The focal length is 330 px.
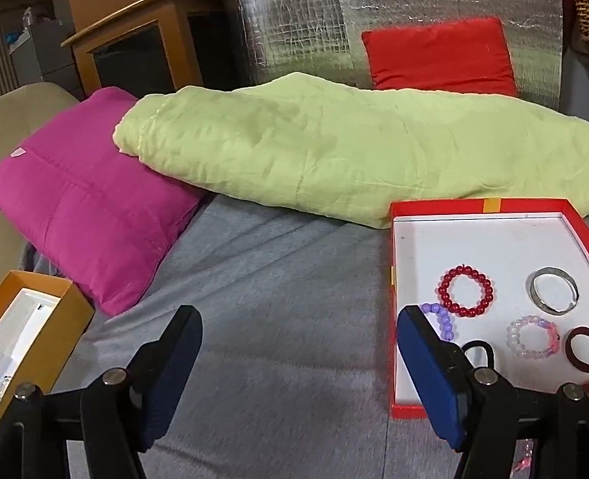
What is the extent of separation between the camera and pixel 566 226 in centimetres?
33.5

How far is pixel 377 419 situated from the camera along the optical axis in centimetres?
23.5

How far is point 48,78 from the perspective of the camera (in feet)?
9.26

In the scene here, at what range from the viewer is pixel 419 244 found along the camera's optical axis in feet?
1.24

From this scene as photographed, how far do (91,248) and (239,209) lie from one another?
225 millimetres

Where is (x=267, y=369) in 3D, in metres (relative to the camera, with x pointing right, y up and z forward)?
(-0.025, -0.121, 0.290)

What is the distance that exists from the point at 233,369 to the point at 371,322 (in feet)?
0.46

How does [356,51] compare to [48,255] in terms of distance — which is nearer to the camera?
[48,255]

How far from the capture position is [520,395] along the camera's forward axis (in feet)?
0.21

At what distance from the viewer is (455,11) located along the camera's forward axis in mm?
670

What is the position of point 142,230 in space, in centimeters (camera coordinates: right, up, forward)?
(-21.4, 1.1, 43.0)

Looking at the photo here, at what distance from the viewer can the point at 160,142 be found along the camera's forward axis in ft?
1.33

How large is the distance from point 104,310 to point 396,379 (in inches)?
13.97

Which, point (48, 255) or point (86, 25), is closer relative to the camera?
point (48, 255)

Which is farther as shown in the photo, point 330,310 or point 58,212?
point 58,212

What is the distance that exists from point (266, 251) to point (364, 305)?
0.488ft

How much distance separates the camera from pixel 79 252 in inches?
14.90

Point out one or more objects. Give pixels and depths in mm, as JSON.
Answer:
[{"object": "orange box", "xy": [74, 302], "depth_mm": 357}]
